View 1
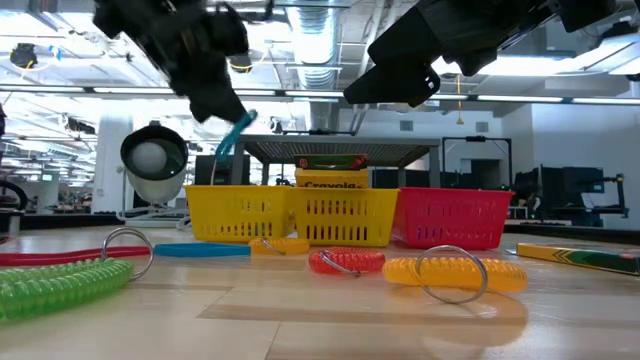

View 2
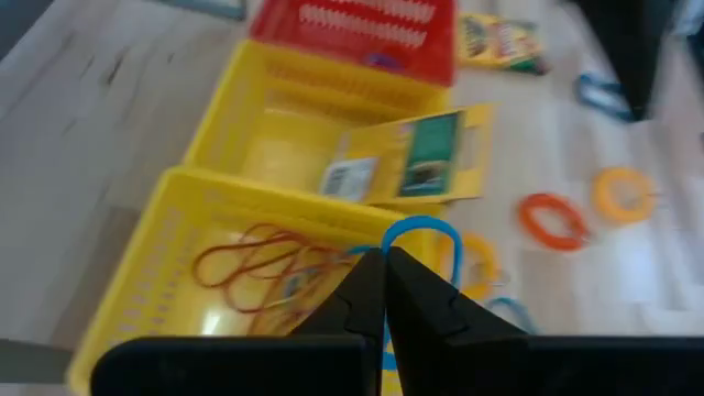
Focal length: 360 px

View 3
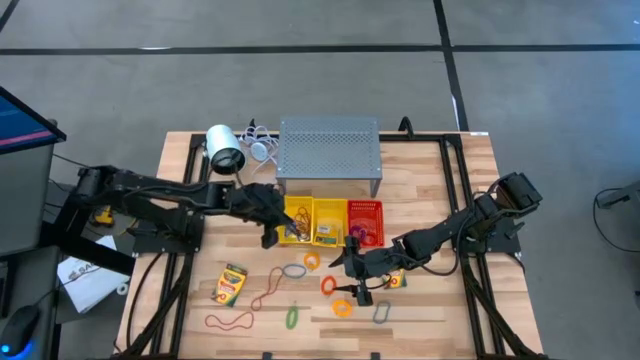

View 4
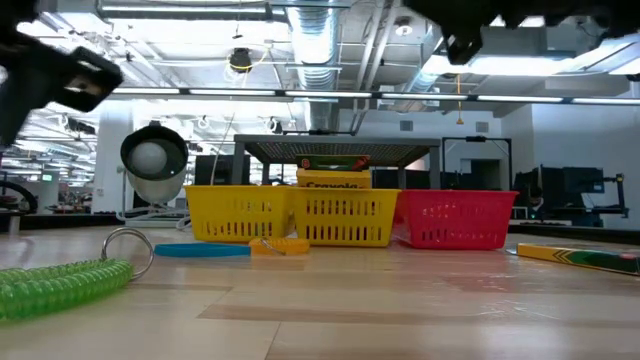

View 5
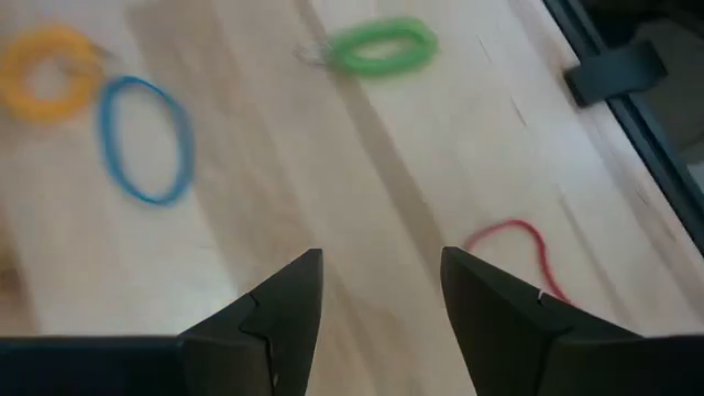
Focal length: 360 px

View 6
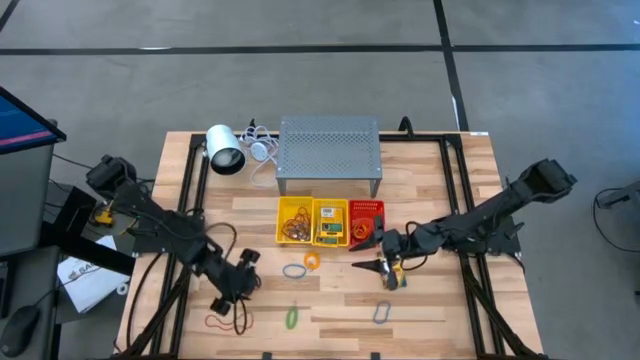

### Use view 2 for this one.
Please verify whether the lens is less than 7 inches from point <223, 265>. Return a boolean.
false

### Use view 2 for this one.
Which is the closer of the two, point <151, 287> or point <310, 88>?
point <151, 287>

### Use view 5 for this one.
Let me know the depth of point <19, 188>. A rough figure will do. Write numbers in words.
seven inches

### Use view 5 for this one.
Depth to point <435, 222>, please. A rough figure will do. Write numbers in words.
seven inches

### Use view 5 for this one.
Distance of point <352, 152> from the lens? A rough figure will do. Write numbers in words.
eight inches

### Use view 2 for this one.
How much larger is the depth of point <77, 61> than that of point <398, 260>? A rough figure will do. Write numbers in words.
eight inches

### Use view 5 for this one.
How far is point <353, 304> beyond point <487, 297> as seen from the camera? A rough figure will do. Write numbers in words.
four inches

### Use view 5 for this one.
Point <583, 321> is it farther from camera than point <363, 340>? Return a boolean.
false

